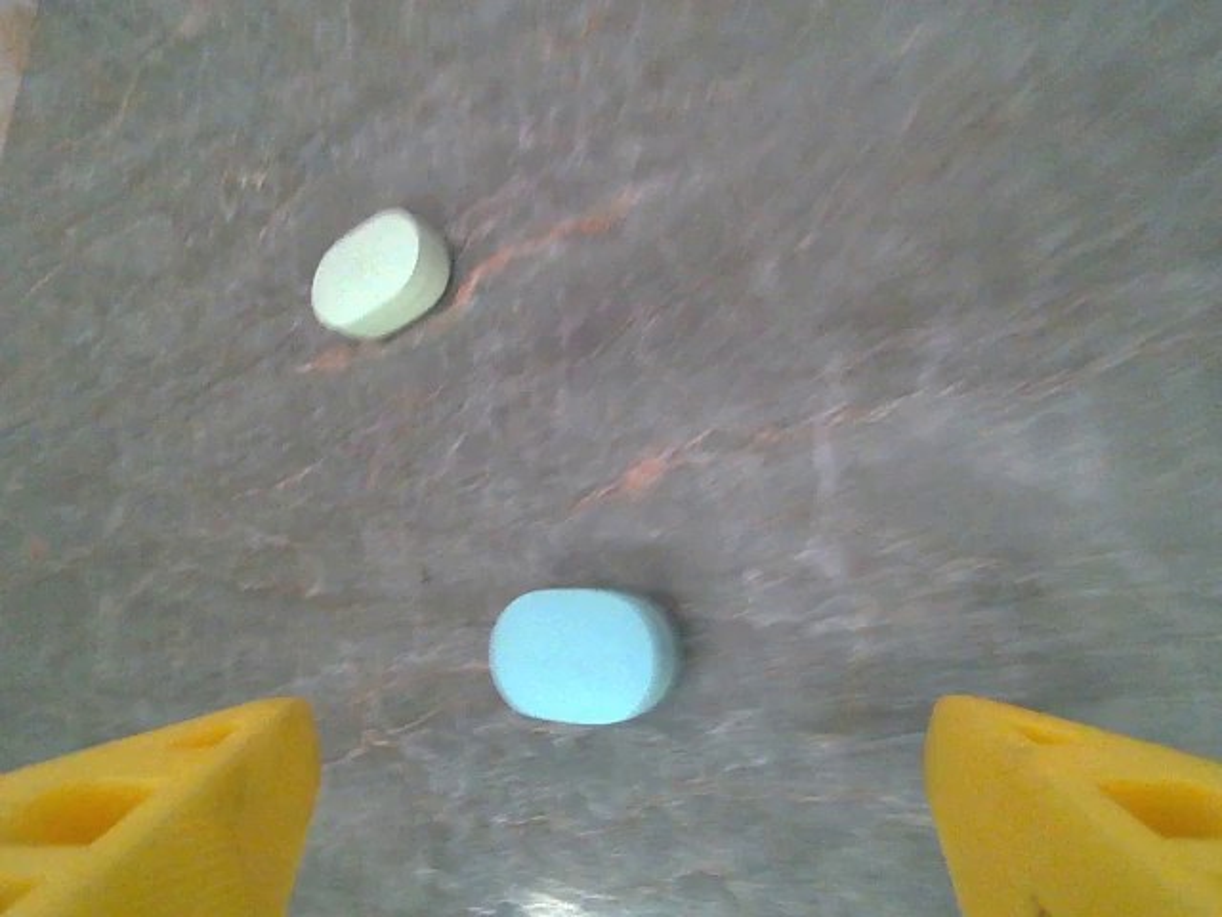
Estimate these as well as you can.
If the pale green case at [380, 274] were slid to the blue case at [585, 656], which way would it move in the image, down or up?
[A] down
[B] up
[A] down
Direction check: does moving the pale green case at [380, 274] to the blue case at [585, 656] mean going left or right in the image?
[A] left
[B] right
[B] right
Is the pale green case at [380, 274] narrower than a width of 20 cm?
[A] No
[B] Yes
[B] Yes
